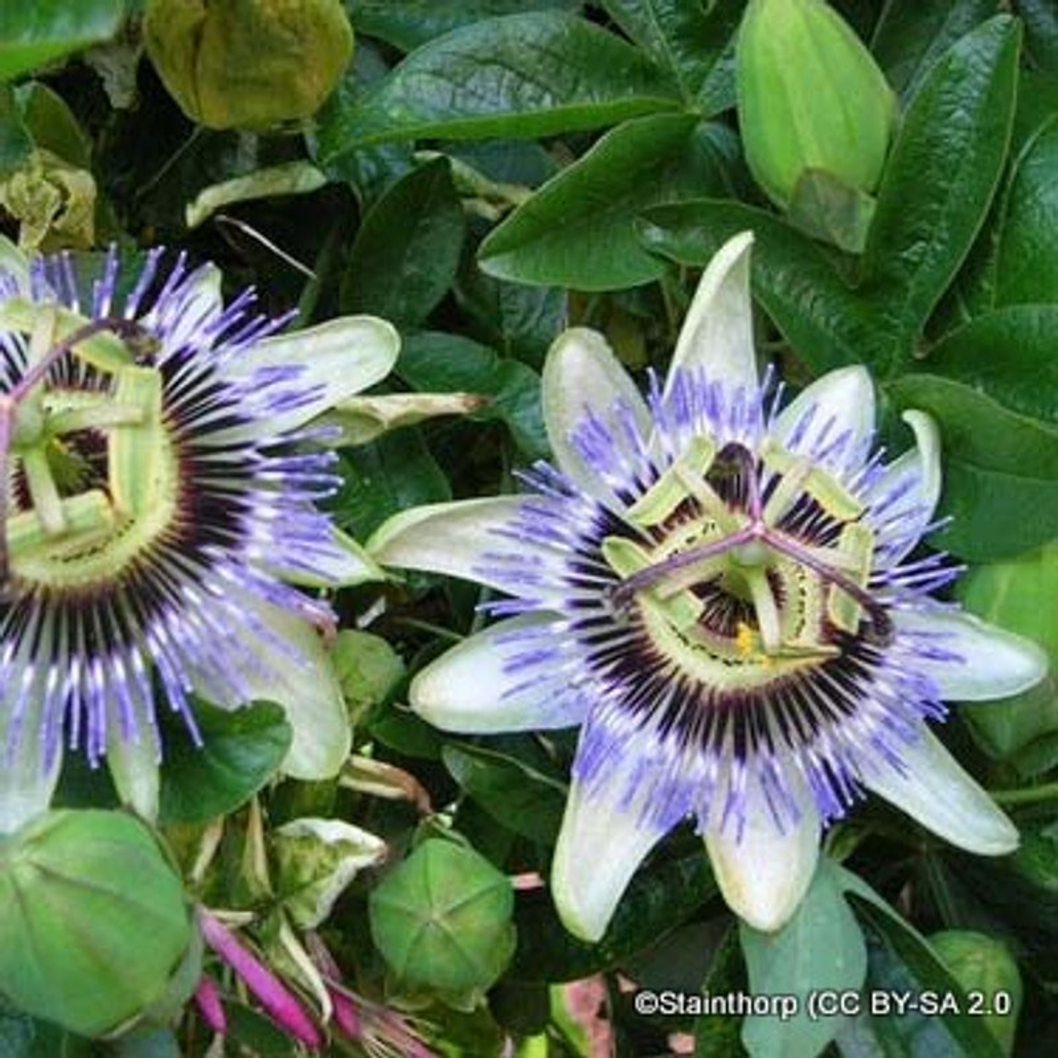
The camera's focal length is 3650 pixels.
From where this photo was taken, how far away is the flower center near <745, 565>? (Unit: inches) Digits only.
17.5
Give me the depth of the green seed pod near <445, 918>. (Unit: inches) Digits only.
17.4
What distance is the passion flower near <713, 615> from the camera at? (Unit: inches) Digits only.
18.1
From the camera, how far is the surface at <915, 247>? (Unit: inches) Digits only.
18.5
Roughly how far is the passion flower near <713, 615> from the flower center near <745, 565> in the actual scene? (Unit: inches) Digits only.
0.6
